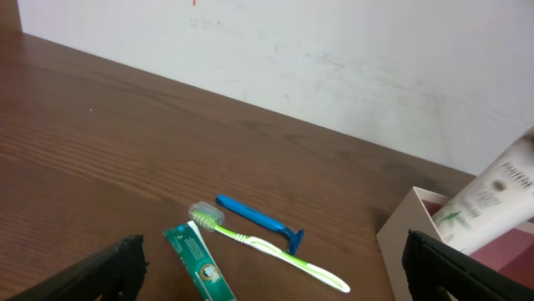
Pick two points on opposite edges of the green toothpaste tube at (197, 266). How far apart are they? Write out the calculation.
Physical size ≈ 2.3 cm
Edges: (188, 272), (212, 259)
Size in the image = √((212 − 188)² + (272 − 259)²) = 27 px
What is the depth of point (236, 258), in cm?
27.8
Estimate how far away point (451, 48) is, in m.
0.52
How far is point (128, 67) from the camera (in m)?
0.59
